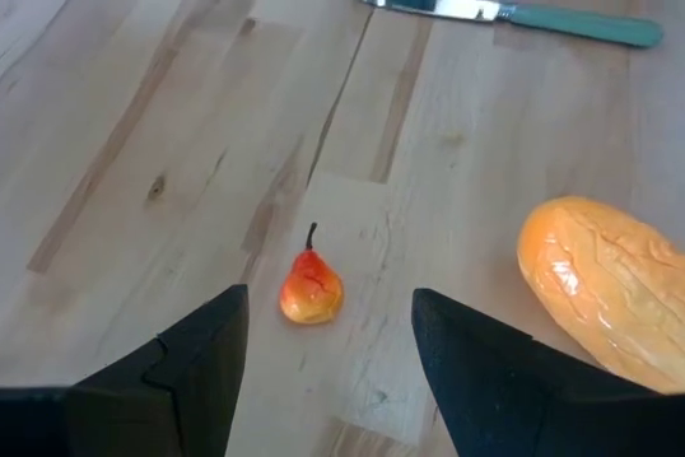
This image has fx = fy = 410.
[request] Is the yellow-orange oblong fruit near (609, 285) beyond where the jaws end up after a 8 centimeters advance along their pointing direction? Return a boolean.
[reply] False
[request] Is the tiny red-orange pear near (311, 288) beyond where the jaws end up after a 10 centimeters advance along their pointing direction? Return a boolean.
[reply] False
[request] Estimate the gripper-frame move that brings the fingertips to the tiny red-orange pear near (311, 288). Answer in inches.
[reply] It's 0.1 inches left, 1.3 inches down and 2.8 inches forward.
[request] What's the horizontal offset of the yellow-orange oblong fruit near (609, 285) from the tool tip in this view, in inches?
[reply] Best guess: 4.5 inches right.
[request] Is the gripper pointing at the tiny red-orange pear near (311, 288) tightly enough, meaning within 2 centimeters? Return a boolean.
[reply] False
